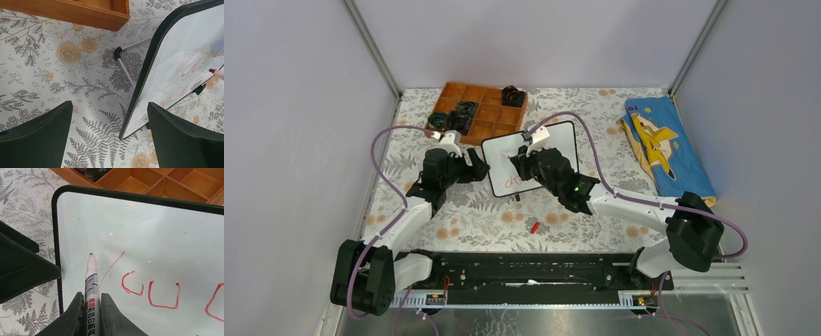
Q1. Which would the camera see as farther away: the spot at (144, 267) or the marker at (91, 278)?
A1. the spot at (144, 267)

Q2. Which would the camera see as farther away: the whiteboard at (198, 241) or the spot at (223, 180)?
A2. the spot at (223, 180)

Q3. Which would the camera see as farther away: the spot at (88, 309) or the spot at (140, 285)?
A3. the spot at (140, 285)

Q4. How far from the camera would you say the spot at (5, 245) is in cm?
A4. 19.6 cm

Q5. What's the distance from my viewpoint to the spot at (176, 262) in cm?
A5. 20.1 cm

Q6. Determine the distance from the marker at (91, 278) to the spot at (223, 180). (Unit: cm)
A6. 35.9 cm

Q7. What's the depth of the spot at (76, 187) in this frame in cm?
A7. 20.9 cm

